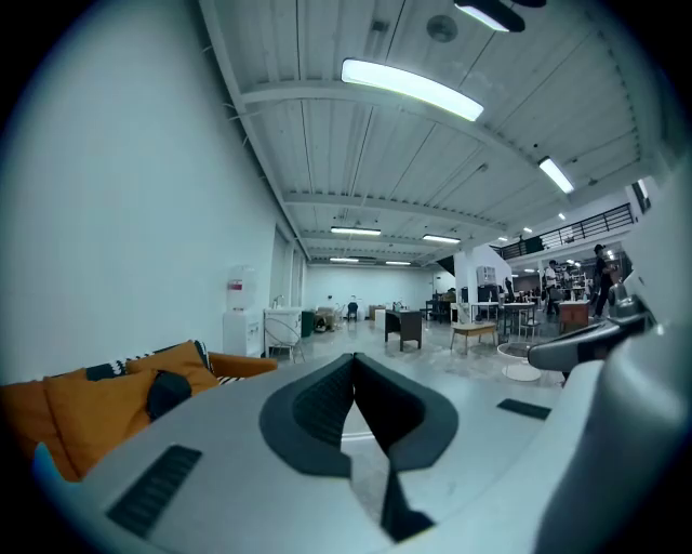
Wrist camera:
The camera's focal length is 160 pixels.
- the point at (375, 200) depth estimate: 3.02m.
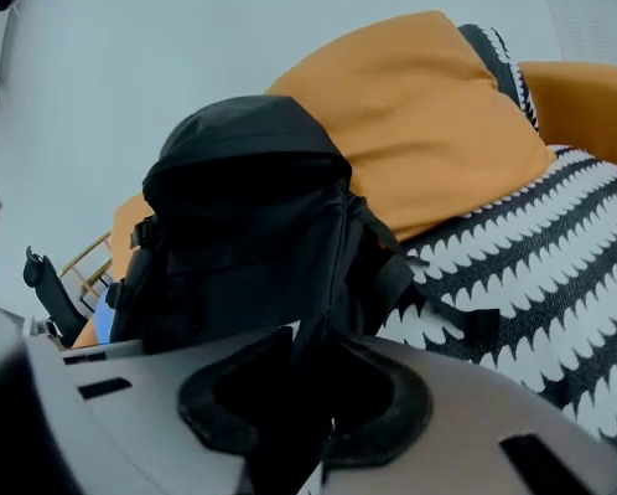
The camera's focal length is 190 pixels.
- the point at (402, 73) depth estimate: 0.18m.
